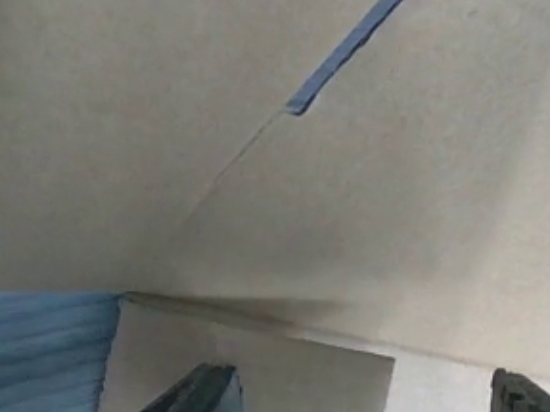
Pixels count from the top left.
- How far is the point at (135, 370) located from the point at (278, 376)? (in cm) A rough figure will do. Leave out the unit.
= 3
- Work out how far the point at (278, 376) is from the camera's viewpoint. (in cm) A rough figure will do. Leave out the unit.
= 16
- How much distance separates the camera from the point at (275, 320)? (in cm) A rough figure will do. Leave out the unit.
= 17
